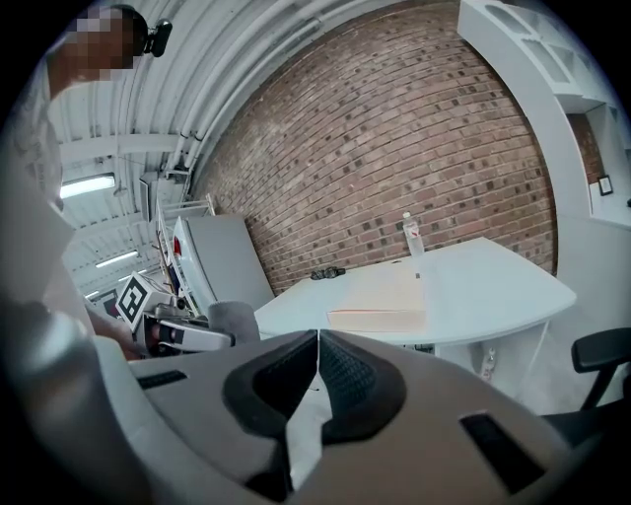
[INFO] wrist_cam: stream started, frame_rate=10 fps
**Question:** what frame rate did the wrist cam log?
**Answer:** The wrist cam logged a frame rate of 10 fps.

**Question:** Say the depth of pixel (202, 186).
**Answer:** 172.7 centimetres

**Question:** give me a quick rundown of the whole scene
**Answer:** A gripper with dark fingertips points toward a white table holding a pale peach box-like item, a clear bottle and a small dark object. Behind it is a brick wall, with white shelving on the right and a white corrugated ceiling above. A person with a device on their head stands at the left, near another gripper-like device with a black and white marker cube.

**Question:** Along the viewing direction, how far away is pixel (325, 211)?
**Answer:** 94.5 centimetres

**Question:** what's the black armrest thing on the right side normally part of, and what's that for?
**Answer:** It looks like part of a chair, which is used for sitting on.

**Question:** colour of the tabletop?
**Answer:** White

